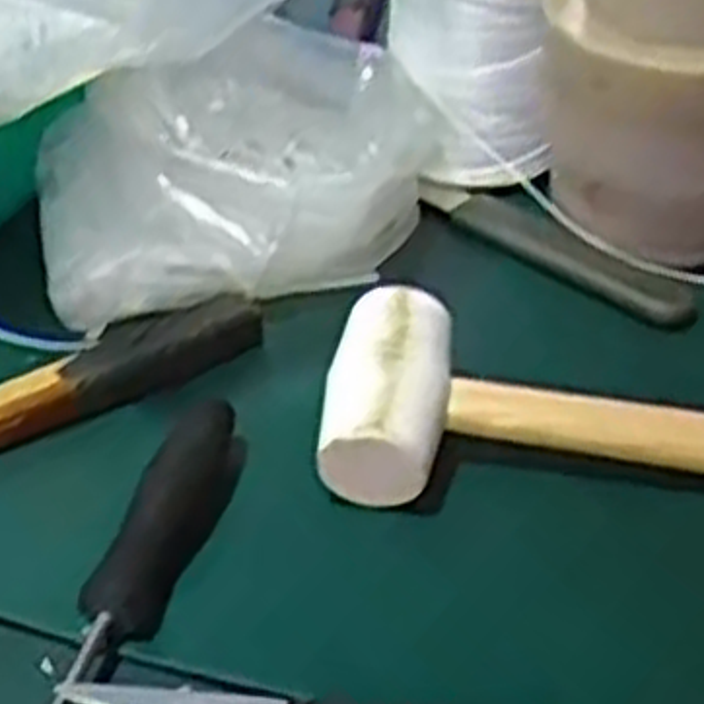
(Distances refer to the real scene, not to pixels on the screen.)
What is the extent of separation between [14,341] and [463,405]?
0.676 feet

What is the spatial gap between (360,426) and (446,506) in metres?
0.066

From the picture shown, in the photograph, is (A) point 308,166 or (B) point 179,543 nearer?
(B) point 179,543

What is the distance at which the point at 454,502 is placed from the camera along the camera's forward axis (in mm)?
522

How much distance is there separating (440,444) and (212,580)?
97mm

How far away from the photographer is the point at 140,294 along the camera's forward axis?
594mm

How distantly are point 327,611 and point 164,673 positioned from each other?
0.283 feet

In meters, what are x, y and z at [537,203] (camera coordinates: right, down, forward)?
(0.084, -0.067, 0.629)

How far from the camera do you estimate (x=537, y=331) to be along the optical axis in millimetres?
636

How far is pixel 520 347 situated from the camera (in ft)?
2.126

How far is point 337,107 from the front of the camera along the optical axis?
648 millimetres

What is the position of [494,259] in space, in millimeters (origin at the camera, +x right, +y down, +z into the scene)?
(65, -42, 636)

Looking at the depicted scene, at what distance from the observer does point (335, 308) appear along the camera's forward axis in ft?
1.931

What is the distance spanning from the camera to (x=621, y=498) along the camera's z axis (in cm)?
50.6

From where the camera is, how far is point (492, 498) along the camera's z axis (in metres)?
0.518

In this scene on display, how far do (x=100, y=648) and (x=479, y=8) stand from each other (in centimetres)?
32.8

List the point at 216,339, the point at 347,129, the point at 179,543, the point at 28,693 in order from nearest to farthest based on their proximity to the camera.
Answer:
1. the point at 28,693
2. the point at 179,543
3. the point at 216,339
4. the point at 347,129

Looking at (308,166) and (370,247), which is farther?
(308,166)

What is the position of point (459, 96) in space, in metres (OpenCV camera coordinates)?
(0.049, -0.118, 0.643)

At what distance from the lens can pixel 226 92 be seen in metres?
0.643

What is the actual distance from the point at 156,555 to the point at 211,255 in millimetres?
158

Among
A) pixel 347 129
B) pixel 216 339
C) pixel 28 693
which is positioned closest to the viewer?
pixel 28 693

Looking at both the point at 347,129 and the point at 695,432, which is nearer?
the point at 695,432
